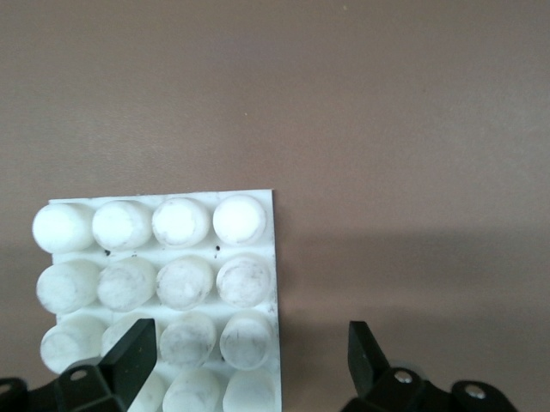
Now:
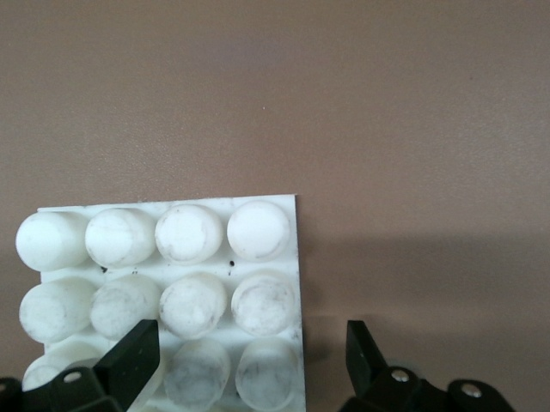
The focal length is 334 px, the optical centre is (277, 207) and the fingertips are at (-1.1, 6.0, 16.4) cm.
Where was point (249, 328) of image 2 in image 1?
[231, 301]
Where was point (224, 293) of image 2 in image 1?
[211, 272]
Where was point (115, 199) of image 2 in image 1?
[117, 192]
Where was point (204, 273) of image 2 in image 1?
[193, 256]
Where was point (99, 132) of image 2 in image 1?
[102, 134]
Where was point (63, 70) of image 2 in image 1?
[68, 78]
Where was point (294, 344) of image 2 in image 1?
[270, 316]
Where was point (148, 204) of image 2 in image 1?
[145, 197]
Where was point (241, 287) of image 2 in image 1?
[224, 268]
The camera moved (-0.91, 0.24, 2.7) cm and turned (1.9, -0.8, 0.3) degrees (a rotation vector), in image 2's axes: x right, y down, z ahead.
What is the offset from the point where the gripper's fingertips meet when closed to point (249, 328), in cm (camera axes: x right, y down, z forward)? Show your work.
In image 1: (231, 301)
Lens distortion: small
Corrected for the turn = (231, 301) rotated by (-1.9, 0.8, -0.3) degrees = (236, 313)
Shift in y = 313 - 328 = -15 px
Pixels from centre = 313 - 207 = 106 px
Depth = (focal length * move down - pixels from centre * move ahead) / shift = (334 * 0.24 - 106 * 2.7) / (-15) = (80.16 - 286.2) / (-15) = -206.04 / (-15) = 13.7 cm
Right of the camera = (x - centre x) * depth / focal length = (249 - 277) * 13.7 / 334 = -1.1 cm
Down from the camera = (y - centre y) * depth / focal length = (328 - 207) * 13.7 / 334 = 5.0 cm
Offset = (right, down, depth) - fingertips = (-1.1, 5.0, 13.7) - (-1.1, 6.0, 16.4) = (0.0, -1.0, -2.7) cm
Between the fingers? maybe
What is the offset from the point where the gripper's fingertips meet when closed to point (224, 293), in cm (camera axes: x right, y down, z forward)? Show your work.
In image 1: (211, 272)
Lens distortion: small
Corrected for the turn = (211, 272) rotated by (-1.9, 0.8, -0.3) degrees = (216, 284)
Shift in y = 284 - 293 = -9 px, too small to triangulate
Estimated depth ≈ 15.6 cm
Right of the camera = (x - centre x) * depth / focal length = (224 - 277) * 15.6 / 334 = -2.5 cm
Down from the camera = (y - centre y) * depth / focal length = (293 - 207) * 15.6 / 334 = 4.0 cm
Offset = (right, down, depth) - fingertips = (-2.5, 4.0, 15.6) - (-1.1, 6.0, 16.4) = (-1.4, -2.0, -0.8) cm
Between the fingers? no
